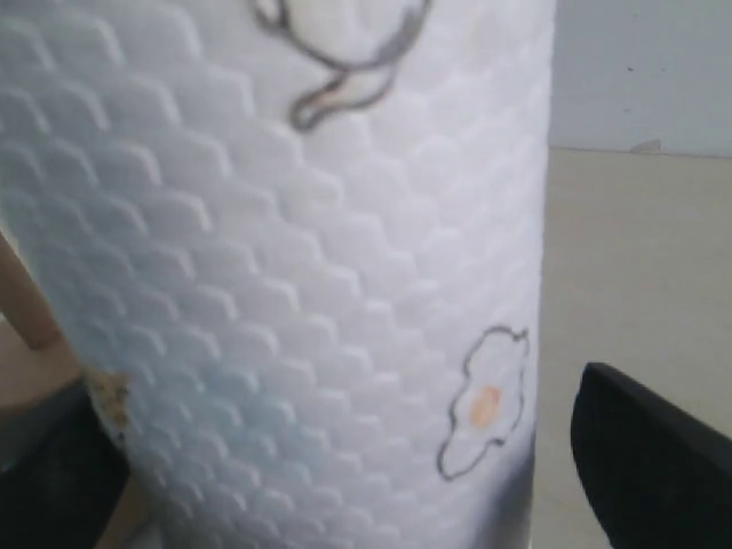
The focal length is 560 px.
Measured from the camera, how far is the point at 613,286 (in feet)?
1.102

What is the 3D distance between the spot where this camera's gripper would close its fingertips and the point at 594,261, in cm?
28.2

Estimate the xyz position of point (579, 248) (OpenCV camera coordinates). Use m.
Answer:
(0.142, -0.001, 0.373)

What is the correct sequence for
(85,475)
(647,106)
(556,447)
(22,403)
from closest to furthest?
(85,475) → (556,447) → (22,403) → (647,106)

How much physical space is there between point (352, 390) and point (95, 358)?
0.101 feet

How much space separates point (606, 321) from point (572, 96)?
0.743 ft

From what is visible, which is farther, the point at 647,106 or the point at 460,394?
the point at 647,106

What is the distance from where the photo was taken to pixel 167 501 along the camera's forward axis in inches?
3.04

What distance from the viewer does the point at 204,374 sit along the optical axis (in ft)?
0.207

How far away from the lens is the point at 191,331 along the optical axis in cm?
6.0

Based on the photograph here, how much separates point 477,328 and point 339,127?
3.1 cm

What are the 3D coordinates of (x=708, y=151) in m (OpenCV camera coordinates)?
(0.259, -0.075, 0.428)

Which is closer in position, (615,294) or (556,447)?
(556,447)

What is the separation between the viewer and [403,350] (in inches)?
2.53

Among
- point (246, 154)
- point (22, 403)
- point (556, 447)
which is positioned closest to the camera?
point (246, 154)

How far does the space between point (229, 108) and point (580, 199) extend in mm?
412

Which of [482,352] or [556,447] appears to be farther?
[556,447]

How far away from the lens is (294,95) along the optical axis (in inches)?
1.97

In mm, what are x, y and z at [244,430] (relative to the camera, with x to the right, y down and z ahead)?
(-14, 21, 66)

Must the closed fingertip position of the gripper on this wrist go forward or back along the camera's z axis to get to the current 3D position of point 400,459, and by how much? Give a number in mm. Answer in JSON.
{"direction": "back", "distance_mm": 49}

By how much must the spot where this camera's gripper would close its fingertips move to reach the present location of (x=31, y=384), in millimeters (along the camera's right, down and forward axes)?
(-199, 49, 222)

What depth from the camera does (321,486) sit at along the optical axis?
70 mm

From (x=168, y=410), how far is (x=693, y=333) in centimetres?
29.8

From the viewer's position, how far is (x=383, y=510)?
0.242 feet

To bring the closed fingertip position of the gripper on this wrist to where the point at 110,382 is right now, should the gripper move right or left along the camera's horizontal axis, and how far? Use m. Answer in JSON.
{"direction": "left", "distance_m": 0.030}

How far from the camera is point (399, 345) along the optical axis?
6.4 centimetres

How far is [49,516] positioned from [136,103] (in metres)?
0.054
